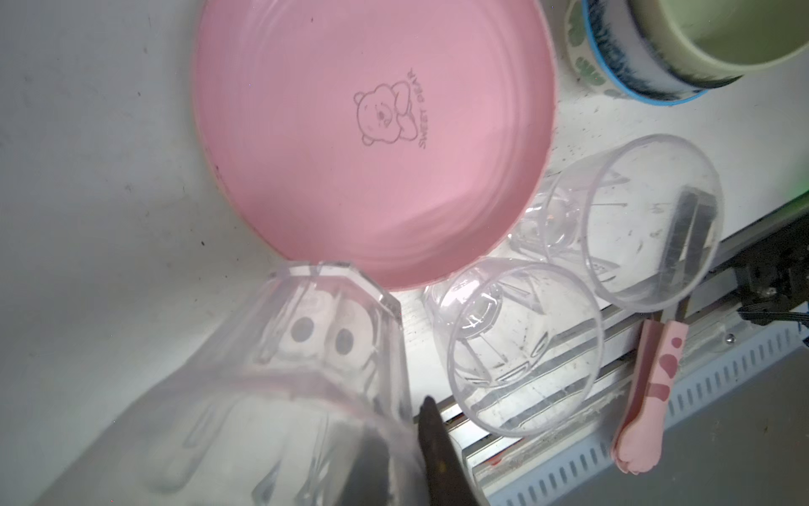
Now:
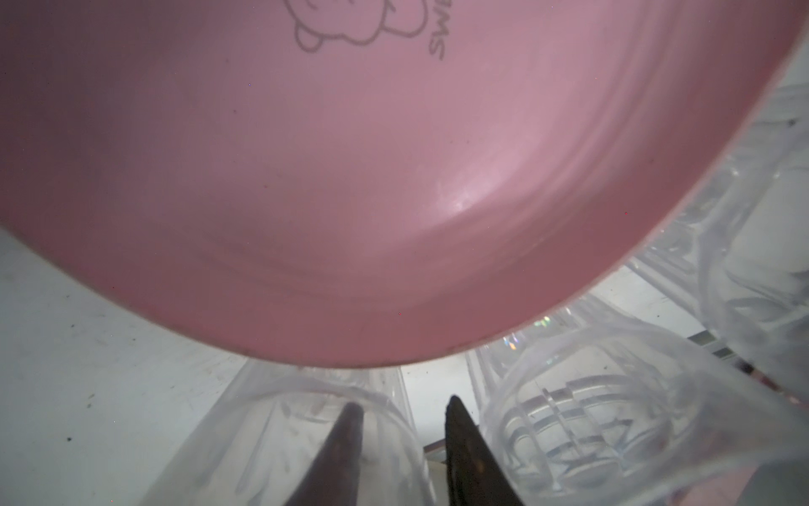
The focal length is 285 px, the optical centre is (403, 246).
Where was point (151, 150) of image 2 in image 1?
[291, 184]
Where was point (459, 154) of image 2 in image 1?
[434, 190]
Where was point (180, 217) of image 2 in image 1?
[298, 217]
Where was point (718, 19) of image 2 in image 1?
[532, 136]
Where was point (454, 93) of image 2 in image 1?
[430, 163]
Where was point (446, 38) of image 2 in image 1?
[425, 141]
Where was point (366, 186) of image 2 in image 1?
[389, 205]
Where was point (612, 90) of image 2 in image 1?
[499, 162]
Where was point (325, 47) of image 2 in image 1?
[374, 144]
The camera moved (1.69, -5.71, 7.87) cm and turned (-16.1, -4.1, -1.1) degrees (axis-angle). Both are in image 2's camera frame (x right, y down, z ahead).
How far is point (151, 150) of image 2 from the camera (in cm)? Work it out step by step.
Match in image 1: (291, 184)
Lens distortion: small
Without the rotation = (291, 184) rotated by (16.1, 4.1, 1.1) degrees = (305, 93)
Disparity in x = 305 - 151 = 154 px
Pixels from centre = 305 - 403 = -98 px
Depth = (focal length * move right - pixels from centre * move ahead) / disparity = (285 * 1.69 - (-98) * 7.87) / 154 = (481.65 - (-771.26)) / 154 = 1252.91 / 154 = 8.1 cm
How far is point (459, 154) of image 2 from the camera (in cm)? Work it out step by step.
Match in image 1: (434, 190)
Lens distortion: small
Without the rotation = (434, 190) rotated by (16.1, 4.1, 1.1) degrees = (461, 99)
Disparity in y = 99 - 154 = -55 px
Pixels from centre = 99 - 246 = -147 px
Depth = (focal length * move down - pixels from centre * move ahead) / disparity = (285 * (-5.71) - (-147) * 7.87) / (-55) = (-1627.35 - (-1156.89)) / (-55) = -470.46 / (-55) = 8.6 cm
